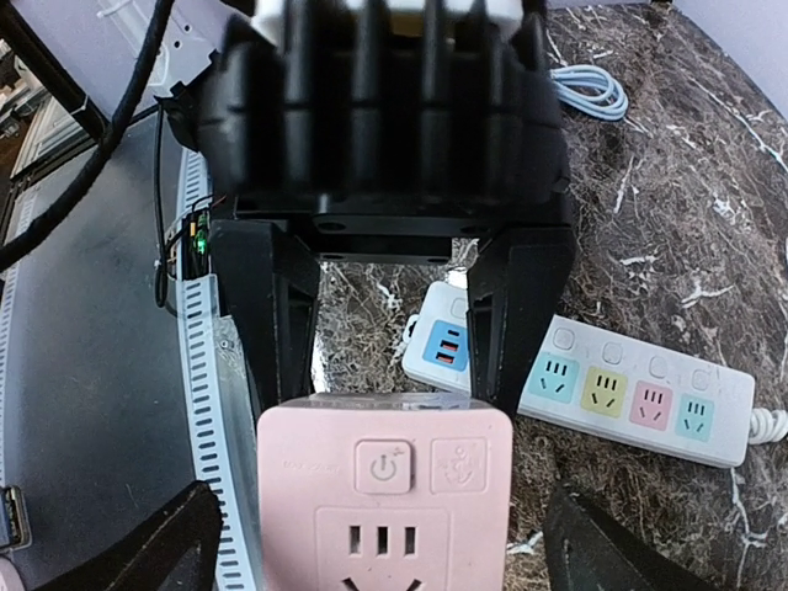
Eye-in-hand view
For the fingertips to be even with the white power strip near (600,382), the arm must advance 0.167m.
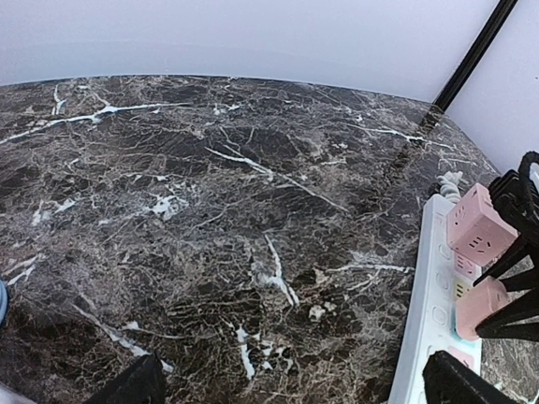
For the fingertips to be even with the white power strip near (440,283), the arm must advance 0.166m.
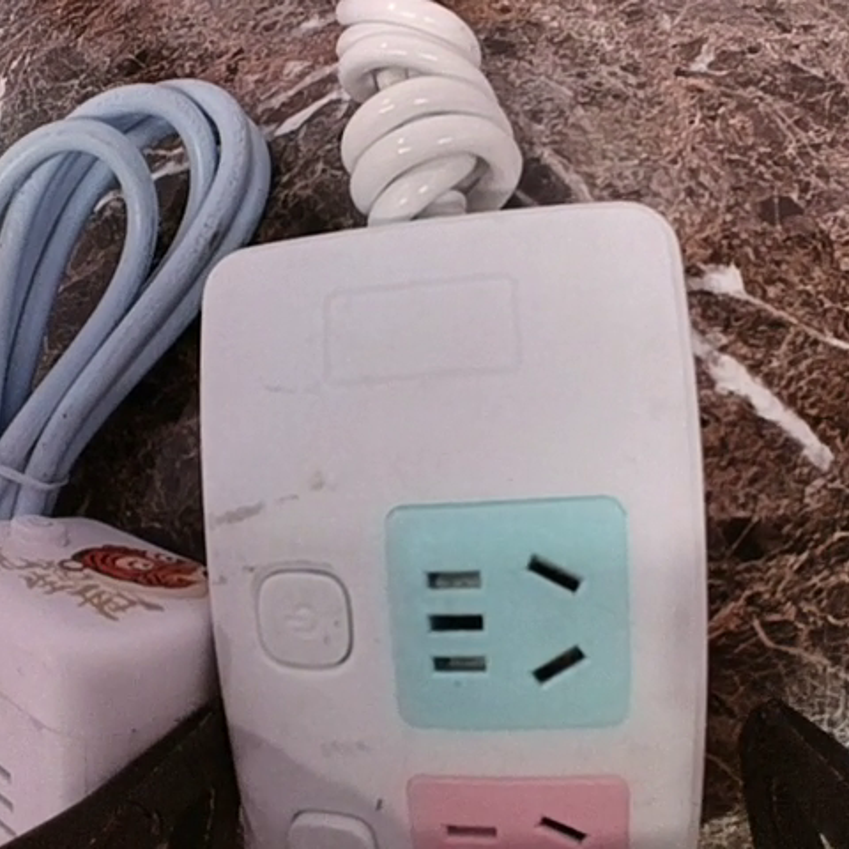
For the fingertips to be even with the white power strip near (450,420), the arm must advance 0.016m.
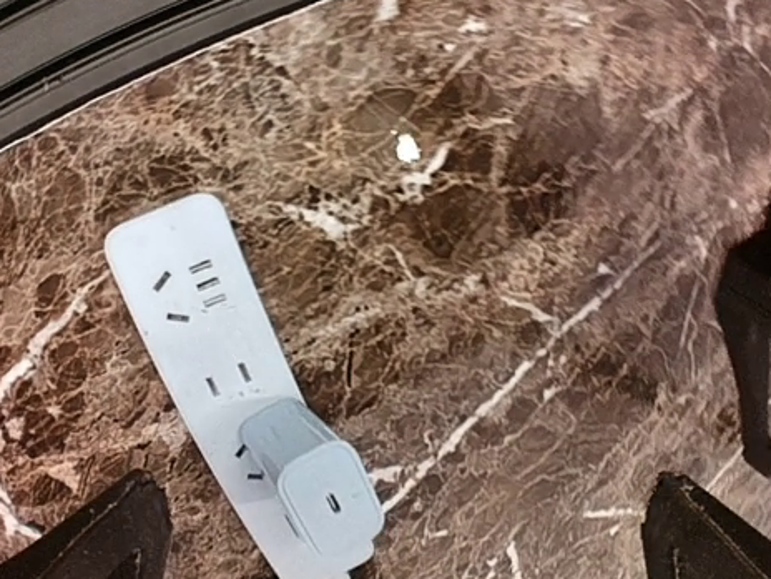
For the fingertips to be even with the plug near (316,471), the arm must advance 0.048m.
